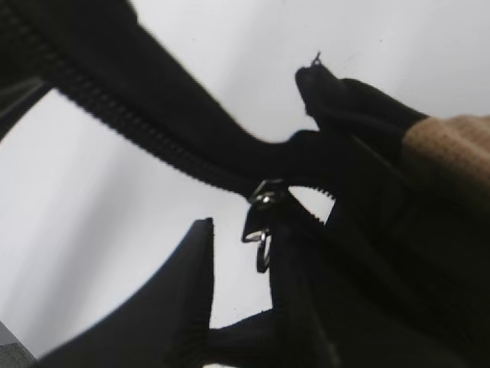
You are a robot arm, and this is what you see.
Prompt: How far would my fingertips travel in a straight line to get to the bag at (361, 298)?
Response: 5.1 centimeters

